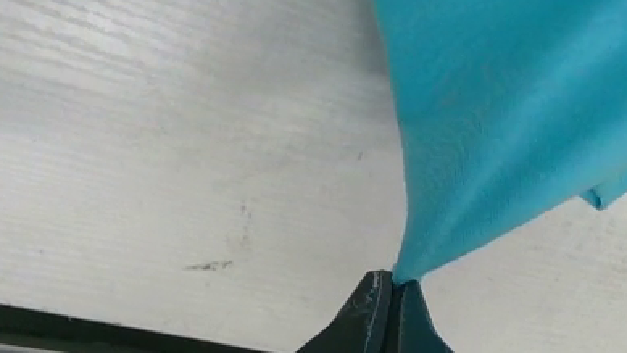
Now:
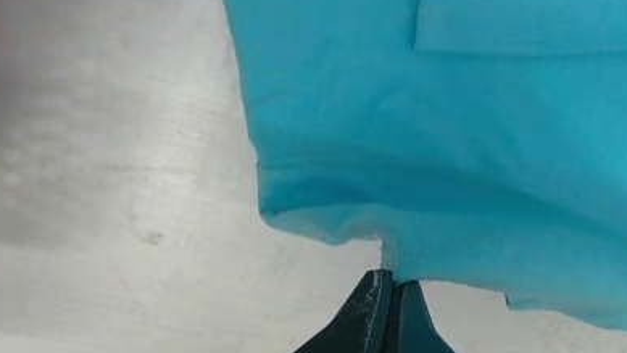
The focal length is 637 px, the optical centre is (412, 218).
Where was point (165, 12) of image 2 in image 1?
out of view
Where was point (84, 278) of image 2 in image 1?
[79, 38]
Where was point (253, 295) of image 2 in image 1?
[317, 85]
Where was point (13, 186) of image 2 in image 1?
out of view
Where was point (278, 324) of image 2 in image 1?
[345, 130]
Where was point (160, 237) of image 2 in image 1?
out of view
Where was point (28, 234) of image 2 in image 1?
out of view
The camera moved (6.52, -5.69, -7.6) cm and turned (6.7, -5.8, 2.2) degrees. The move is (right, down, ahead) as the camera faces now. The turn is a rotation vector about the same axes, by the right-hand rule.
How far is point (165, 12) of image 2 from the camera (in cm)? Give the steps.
Same point in image 1: out of view, so can't triangulate
Depth ≈ 25.4 cm
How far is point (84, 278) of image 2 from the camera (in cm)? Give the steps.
Same point in image 1: (79, 38)
Lens distortion: small
With the camera's turn undone = (79, 38) rotated by (-6.7, 5.8, -2.2) degrees = (159, 133)
Disparity in y = 133 − 278 = -145 px
Pixels from centre = 133 − 218 = -85 px
Depth = (focal length × move down − pixels from centre × move ahead) ÷ disparity = (637 × (-5.69) − (-85) × (-7.6)) ÷ (-145) = (-3624.53 − 646) ÷ (-145) = -4270.53 ÷ (-145) = 29.5 cm
